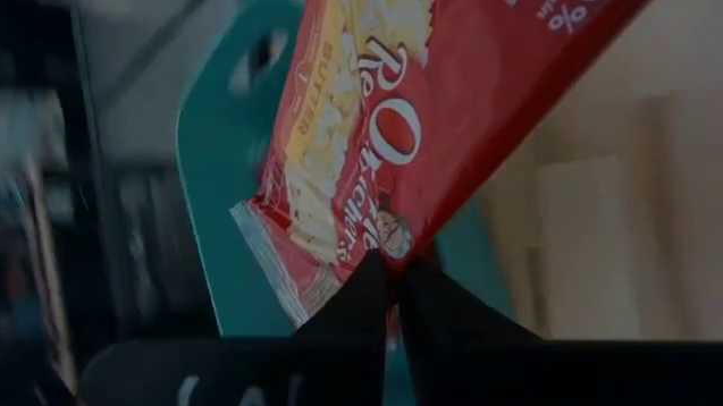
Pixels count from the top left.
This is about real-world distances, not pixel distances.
How far is it from the spot at pixel [385, 250] over to the spot at pixel [249, 32]?

Best guess: 7.7 inches.

farther from camera: the spot at pixel [122, 270] or the spot at pixel [370, 47]?

I'd go with the spot at pixel [122, 270].

Find the distance between the spot at pixel [591, 90] and the camera.

Estimated at 7.8 inches.

